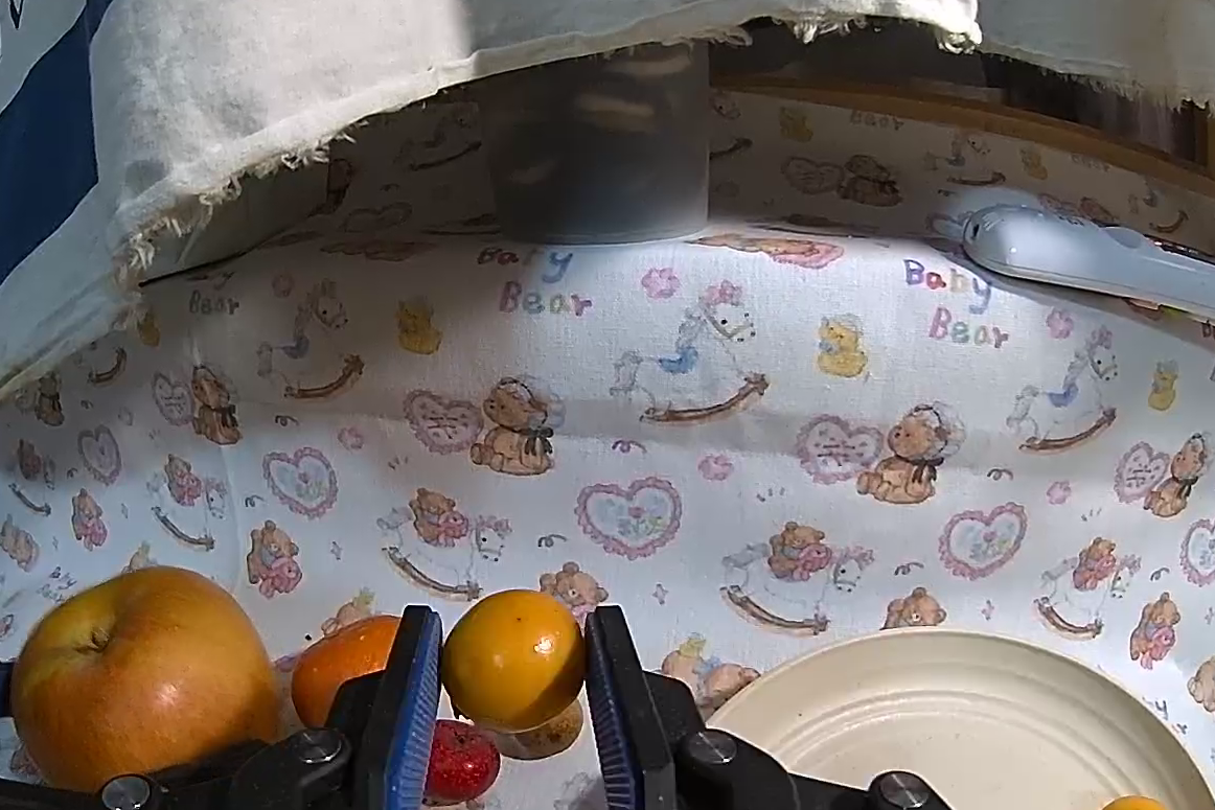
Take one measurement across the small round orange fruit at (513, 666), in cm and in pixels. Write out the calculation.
Physical size ~ 2.7 cm
Edges: (513, 589), (513, 732)
Size in the image = 732 - 589 = 143 px
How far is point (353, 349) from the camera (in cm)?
21.3
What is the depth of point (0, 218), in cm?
17.3
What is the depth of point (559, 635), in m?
0.113
